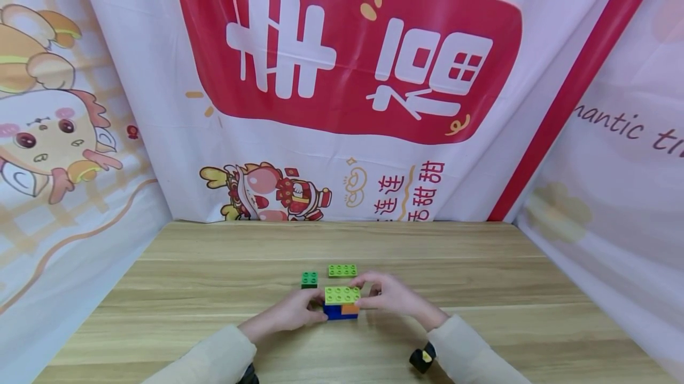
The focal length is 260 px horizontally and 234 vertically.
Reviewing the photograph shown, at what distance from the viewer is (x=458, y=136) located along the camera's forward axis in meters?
0.631

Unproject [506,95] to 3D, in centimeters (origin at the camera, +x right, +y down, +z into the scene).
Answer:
(35.9, -24.1, 57.8)

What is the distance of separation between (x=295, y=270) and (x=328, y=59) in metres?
0.502

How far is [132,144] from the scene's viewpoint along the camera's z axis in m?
0.589

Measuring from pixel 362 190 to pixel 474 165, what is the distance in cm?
30.7

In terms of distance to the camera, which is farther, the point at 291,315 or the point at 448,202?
the point at 448,202

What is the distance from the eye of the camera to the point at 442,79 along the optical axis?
21.12 inches

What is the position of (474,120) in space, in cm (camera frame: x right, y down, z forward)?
(30.3, -18.7, 61.0)

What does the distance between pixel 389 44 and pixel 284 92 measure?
23.4 centimetres

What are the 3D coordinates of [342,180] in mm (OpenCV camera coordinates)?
(-12, -32, 685)

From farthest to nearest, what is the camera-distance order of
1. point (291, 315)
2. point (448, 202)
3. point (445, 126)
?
point (448, 202) → point (445, 126) → point (291, 315)

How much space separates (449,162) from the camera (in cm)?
67.3

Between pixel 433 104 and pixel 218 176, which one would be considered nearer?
pixel 433 104

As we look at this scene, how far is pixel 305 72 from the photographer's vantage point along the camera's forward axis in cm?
51.5

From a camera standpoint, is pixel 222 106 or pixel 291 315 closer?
pixel 291 315

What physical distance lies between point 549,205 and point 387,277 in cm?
55.8

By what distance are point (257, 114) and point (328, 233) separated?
37.7 centimetres

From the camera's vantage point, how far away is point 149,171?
0.628 metres

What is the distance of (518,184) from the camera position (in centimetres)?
74.0

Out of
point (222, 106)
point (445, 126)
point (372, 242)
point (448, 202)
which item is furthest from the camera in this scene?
point (448, 202)

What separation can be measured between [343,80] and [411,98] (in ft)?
0.509

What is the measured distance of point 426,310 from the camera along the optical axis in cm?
39.0

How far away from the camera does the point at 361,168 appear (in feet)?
2.202
